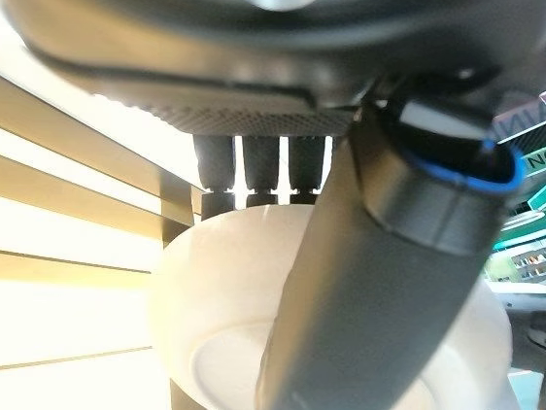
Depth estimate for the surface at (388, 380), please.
Somewhere near 6.8 cm.
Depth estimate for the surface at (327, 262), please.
Somewhere near 6.1 cm.
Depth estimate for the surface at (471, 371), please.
Somewhere near 10.8 cm.
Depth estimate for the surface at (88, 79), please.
Somewhere near 6.3 cm.
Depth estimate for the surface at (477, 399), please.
Somewhere near 11.4 cm.
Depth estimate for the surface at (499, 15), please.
Somewhere near 4.0 cm.
